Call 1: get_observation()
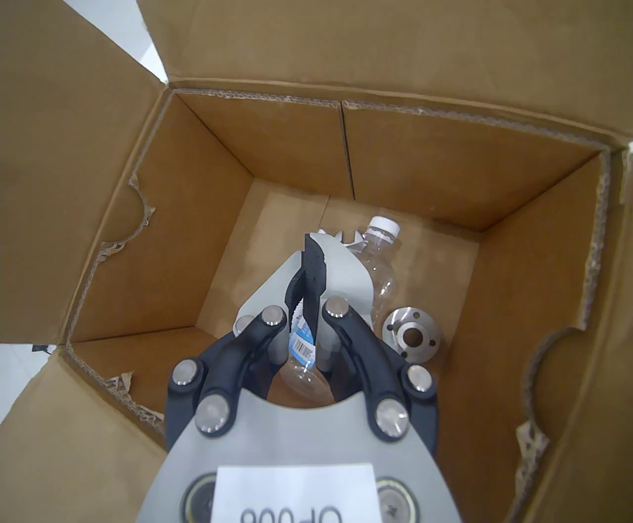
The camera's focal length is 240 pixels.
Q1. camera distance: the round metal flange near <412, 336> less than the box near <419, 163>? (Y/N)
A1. N

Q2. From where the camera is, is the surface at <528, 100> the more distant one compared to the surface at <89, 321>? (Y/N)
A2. N

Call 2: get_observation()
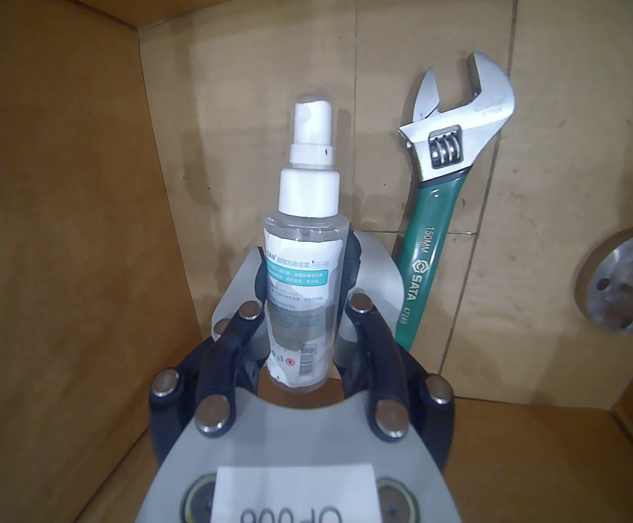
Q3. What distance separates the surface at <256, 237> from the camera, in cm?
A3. 14.1

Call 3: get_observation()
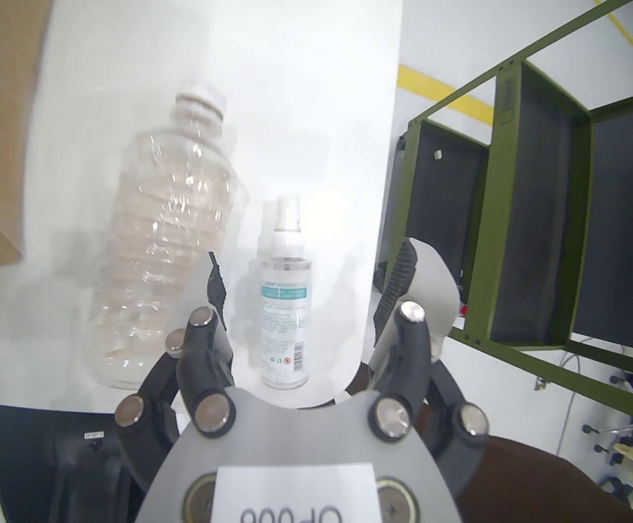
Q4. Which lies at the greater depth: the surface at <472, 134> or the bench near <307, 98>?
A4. surface at <472, 134>

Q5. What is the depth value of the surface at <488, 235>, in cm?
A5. 50.6

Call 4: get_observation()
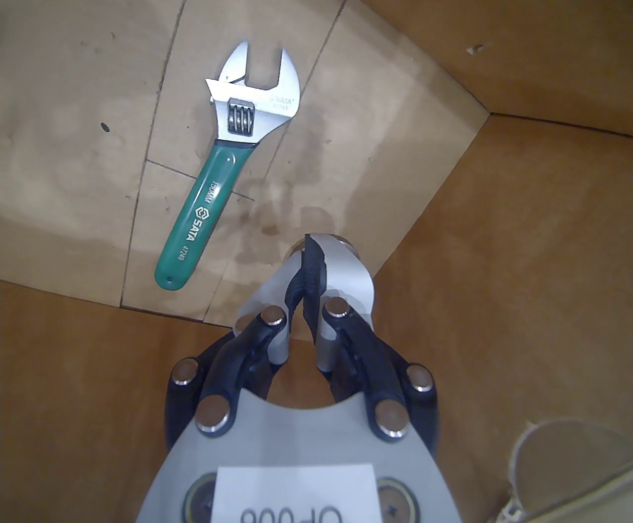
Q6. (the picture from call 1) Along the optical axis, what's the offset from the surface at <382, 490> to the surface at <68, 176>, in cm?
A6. 10.9

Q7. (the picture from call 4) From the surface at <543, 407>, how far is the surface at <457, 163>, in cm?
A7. 14.1

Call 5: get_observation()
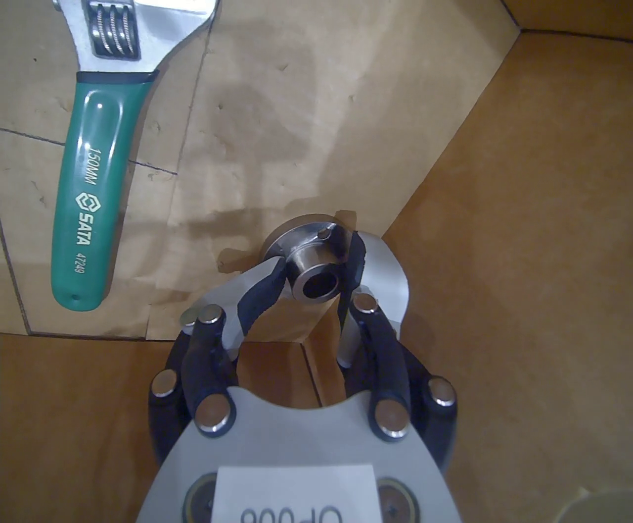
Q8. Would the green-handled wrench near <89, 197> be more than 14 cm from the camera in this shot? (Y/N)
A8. N

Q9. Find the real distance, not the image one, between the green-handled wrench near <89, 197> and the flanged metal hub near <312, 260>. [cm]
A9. 9.0

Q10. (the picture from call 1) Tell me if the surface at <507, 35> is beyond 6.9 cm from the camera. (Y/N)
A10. Y

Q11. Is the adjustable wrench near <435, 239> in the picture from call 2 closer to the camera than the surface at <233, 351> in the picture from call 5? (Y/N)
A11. N

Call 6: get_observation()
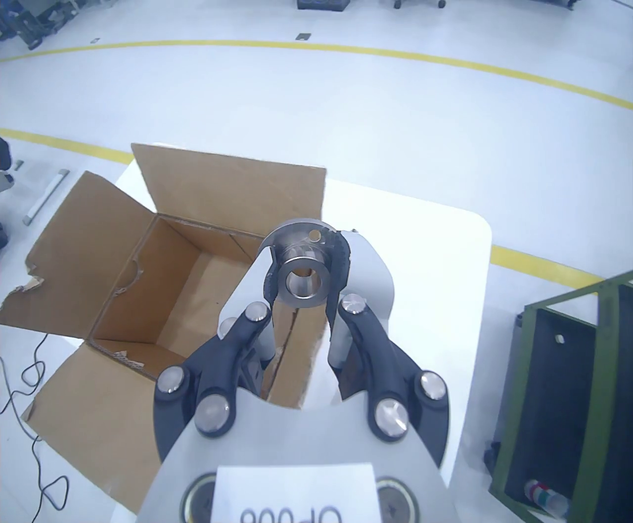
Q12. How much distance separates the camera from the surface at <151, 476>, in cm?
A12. 23.7

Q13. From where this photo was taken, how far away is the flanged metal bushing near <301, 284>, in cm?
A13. 12.0

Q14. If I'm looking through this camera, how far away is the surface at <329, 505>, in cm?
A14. 4.2

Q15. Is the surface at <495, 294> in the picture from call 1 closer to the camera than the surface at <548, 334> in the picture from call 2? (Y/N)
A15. N

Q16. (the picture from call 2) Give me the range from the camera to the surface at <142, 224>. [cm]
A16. 13.1

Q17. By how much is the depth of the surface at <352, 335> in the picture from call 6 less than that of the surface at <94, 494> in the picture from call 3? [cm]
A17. 35.5

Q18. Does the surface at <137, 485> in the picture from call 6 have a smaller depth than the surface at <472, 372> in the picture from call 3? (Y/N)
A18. Y

